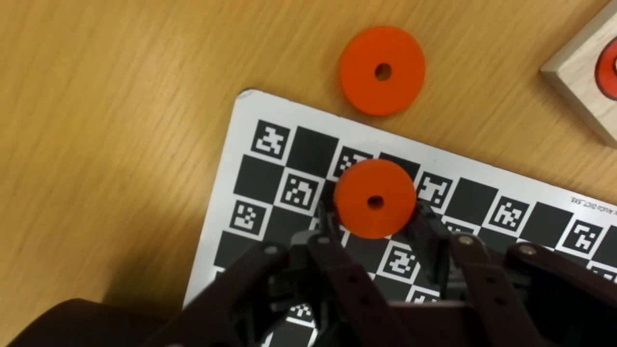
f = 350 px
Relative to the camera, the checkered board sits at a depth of 16.2 centimetres.
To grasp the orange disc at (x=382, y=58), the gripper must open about 3.5 centimetres.
